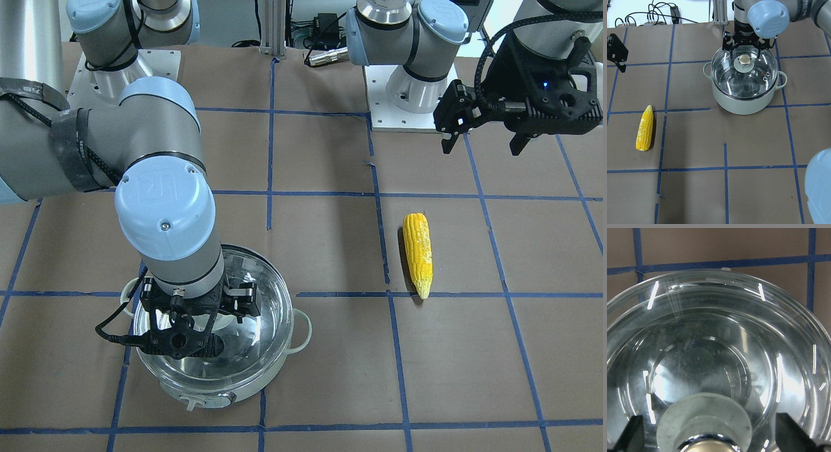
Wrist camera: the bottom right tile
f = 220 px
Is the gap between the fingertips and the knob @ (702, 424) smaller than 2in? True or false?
true
